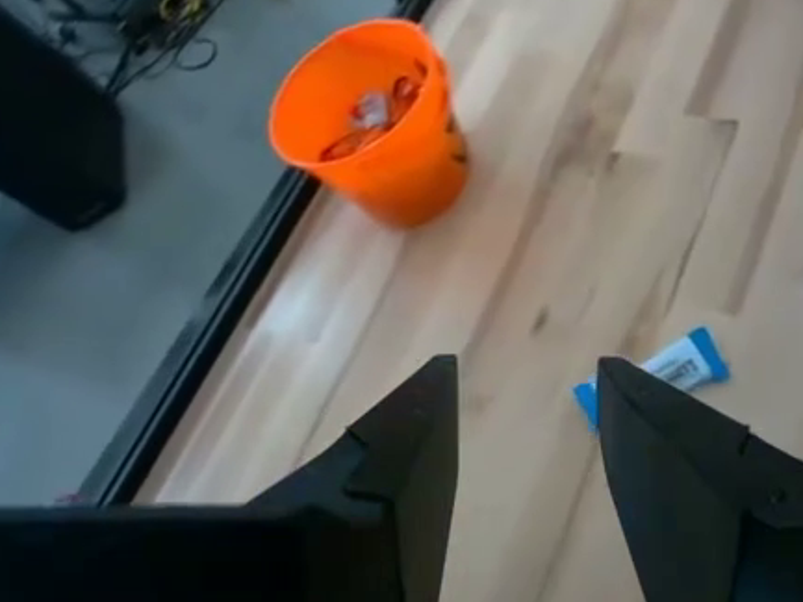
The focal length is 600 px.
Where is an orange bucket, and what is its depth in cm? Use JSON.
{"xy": [401, 173], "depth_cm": 46.0}
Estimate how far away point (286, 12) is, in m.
2.418
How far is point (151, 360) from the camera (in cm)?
182.7
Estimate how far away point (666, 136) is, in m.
0.473
